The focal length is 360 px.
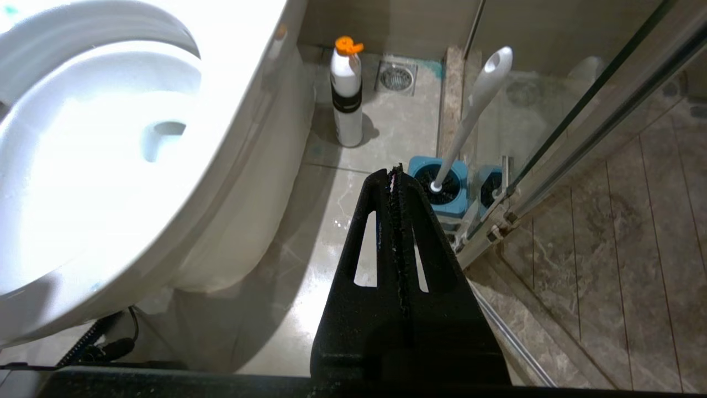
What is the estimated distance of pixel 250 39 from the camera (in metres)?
0.42

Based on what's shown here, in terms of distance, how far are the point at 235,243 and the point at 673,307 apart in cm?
79.9

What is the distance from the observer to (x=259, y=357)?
647 millimetres

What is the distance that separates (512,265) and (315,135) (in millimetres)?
523

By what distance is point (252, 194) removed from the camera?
66.3 centimetres

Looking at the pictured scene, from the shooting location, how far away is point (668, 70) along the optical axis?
194 millimetres

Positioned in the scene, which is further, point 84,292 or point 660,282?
point 660,282

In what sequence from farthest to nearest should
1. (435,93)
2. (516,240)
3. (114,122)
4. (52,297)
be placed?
(435,93) > (516,240) > (114,122) > (52,297)

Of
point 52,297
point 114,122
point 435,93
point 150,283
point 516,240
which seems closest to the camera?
point 52,297

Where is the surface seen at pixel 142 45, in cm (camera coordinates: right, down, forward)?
(-30.5, -22.1, 50.6)

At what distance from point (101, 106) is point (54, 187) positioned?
139mm

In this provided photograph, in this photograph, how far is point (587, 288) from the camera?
0.66 m

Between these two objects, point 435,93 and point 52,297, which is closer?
point 52,297

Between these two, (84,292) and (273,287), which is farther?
(273,287)

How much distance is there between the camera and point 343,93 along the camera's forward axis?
67.5cm

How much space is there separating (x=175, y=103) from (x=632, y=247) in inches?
34.56

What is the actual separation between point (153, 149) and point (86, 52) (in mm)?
159

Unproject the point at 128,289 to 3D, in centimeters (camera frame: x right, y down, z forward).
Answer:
(-22.7, 9.1, 35.3)

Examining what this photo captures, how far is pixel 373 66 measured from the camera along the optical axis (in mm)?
970

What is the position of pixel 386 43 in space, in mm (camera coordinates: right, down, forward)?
(85, -420, 957)

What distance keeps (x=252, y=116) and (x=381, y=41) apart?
63.7 centimetres

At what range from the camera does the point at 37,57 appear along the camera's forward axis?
1.534 feet

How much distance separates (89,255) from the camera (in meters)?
0.32
